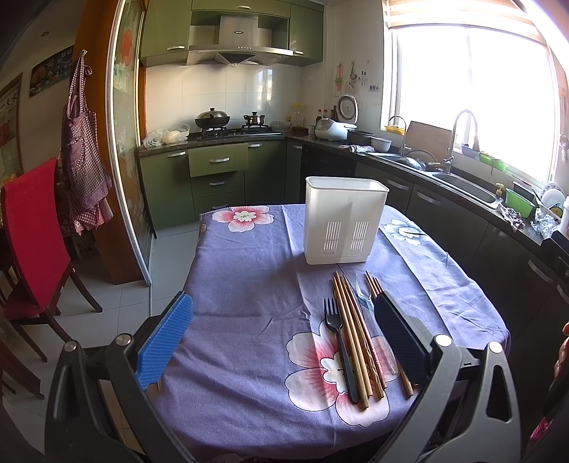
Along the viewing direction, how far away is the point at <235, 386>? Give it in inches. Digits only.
8.2
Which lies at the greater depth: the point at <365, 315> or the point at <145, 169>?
point at <145, 169>
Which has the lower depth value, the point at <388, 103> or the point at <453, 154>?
point at <453, 154>
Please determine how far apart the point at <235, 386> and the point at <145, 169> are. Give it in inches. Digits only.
67.3
